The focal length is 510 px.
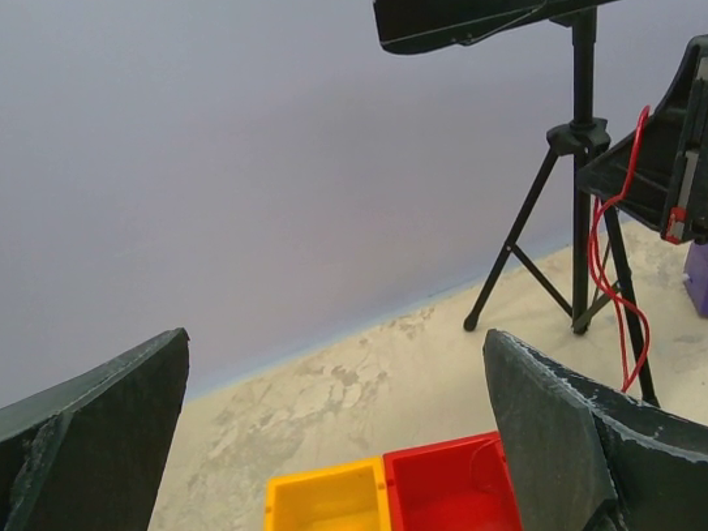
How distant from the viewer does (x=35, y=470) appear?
7.8cm

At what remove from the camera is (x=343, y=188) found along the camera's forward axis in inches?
28.51

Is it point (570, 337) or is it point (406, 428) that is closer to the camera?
point (406, 428)

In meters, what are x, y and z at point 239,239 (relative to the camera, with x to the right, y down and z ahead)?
(-0.159, -0.037, 0.710)

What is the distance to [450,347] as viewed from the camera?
2.374 feet

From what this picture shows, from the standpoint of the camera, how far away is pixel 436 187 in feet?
2.52

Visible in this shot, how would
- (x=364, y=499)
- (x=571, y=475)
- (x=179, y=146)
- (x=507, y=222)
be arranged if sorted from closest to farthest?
(x=571, y=475)
(x=364, y=499)
(x=179, y=146)
(x=507, y=222)

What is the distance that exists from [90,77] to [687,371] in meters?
0.78

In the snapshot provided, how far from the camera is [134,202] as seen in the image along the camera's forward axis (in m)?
0.65

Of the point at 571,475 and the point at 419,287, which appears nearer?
the point at 571,475

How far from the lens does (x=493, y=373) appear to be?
0.14 metres

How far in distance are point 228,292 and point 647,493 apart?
27.92 inches

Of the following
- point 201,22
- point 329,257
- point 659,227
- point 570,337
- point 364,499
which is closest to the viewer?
point 659,227

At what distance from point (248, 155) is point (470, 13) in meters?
0.35

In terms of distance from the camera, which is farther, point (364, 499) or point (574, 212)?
point (574, 212)

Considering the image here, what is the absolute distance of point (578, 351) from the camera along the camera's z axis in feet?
2.17

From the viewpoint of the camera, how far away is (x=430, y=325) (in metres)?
0.77

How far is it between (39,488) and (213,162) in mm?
613

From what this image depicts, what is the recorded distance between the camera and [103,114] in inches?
23.24

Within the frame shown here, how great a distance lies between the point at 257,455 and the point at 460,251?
0.44 meters

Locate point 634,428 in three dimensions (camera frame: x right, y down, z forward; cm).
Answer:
(4.3, 2.5, 7.6)

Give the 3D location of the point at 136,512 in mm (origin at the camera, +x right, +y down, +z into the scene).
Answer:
(-48, 54, 113)

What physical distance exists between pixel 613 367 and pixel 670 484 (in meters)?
0.65
